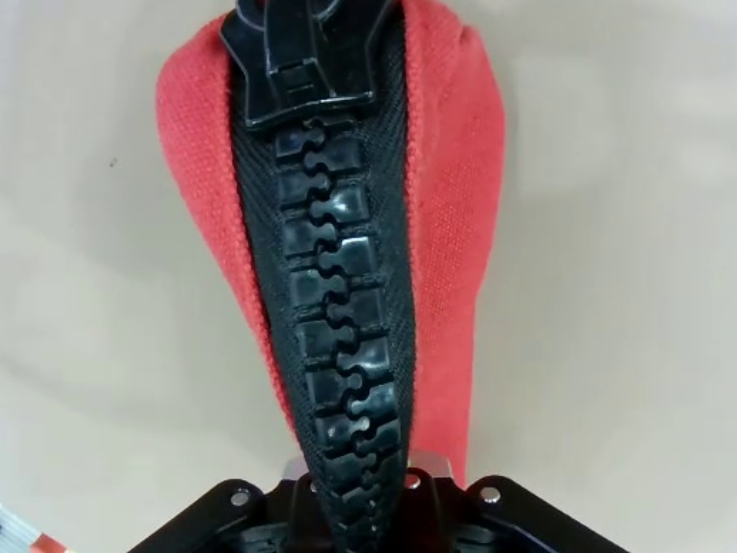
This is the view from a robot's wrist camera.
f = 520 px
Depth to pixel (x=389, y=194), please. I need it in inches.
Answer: roughly 2.9 in
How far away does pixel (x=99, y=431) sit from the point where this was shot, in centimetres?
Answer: roughly 24.7 cm
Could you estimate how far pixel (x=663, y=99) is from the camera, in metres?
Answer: roughly 0.136 m
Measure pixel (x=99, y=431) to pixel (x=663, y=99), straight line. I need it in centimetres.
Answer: roughly 29.7 cm
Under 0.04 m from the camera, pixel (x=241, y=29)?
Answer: nope
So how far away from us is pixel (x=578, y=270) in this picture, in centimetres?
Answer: roughly 16.4 cm
